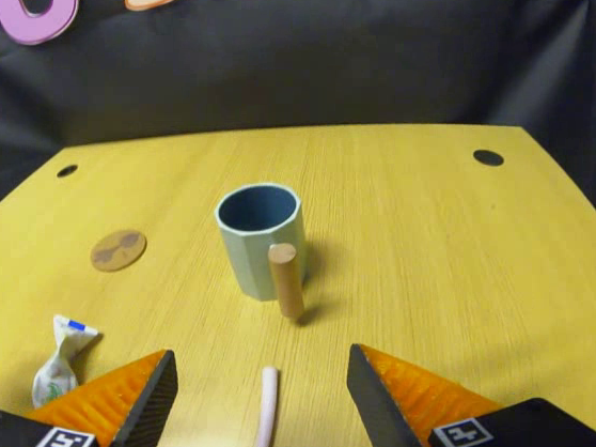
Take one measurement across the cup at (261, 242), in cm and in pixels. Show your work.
Actual size ≈ 6.6 cm
Opposite edges: (226, 248), (302, 236)
Size in pixels = sqrt((302 - 226)^2 + (248 - 236)^2) = 77 px
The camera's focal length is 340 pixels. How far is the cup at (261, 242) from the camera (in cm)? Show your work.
Distance from the camera = focal length * actual size / size in pixels = 340 * 6.6 / 77 = 29.1 cm
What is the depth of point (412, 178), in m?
0.46
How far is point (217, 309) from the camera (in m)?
0.33
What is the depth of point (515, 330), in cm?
22.5
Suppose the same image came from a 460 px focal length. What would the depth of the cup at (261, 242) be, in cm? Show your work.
Distance from the camera = focal length * actual size / size in pixels = 460 * 6.6 / 77 = 39.4 cm
